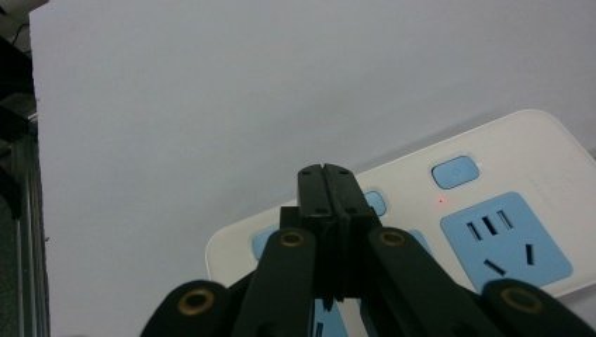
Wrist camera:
Question: how long is the blue switch at (456, 172)
A rough figure will do. Reply in plain English.
Answer: Approximately 2cm.

Question: what's the real distance the blue switch at (456, 172) to the power strip at (506, 183)
A rough figure will do. Reply in plain English.
Answer: My estimate is 2cm.

